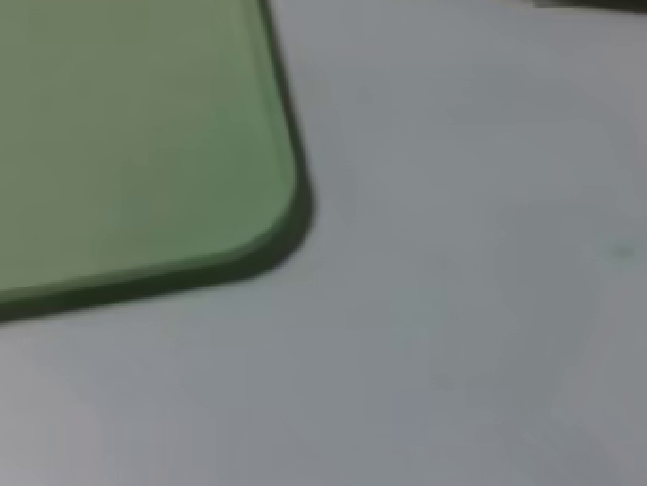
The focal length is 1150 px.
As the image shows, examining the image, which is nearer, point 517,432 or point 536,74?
point 517,432

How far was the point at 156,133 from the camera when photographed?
405 mm

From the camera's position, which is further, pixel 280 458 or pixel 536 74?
pixel 536 74

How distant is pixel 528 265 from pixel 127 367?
5.36 inches

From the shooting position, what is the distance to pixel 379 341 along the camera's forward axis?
0.372 metres

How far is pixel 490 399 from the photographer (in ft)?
1.187

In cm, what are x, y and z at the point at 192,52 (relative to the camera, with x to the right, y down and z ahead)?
(-4.8, -7.0, 42.5)

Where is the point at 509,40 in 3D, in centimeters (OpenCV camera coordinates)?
(7.1, -7.7, 43.8)

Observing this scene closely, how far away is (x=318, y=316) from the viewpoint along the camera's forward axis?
376 mm

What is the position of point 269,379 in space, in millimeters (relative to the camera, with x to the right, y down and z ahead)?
(-17, 43, 365)

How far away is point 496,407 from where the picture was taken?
0.360 m

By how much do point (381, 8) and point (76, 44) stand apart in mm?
115

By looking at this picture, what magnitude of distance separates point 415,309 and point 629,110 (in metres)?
0.117

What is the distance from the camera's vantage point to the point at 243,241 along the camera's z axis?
380 mm

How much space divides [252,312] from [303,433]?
45 mm

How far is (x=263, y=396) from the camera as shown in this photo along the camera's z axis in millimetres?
362

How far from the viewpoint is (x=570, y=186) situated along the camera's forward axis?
40.3 centimetres

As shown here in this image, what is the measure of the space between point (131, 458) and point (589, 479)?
0.456ft

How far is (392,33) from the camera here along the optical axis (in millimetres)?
439

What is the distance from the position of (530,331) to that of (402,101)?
102 millimetres

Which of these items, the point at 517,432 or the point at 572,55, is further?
the point at 572,55
